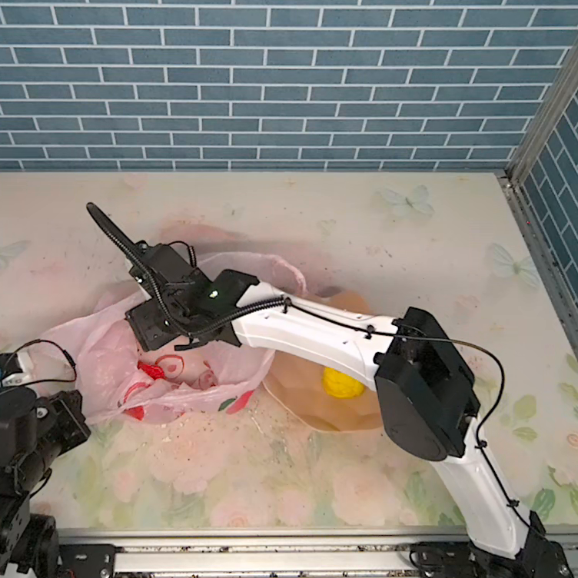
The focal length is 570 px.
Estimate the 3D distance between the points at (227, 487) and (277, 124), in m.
0.69
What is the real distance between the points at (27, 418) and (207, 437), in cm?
35.0
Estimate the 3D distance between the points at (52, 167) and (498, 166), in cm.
100.8
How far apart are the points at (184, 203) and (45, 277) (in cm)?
31.4
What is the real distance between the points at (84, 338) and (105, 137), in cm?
52.4
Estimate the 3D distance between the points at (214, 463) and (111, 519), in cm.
16.3
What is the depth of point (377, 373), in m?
0.52
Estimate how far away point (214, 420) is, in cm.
88.9
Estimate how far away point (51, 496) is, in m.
0.82
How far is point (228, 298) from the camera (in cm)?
66.3
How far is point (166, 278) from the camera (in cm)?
68.9
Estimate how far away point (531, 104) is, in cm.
114.1
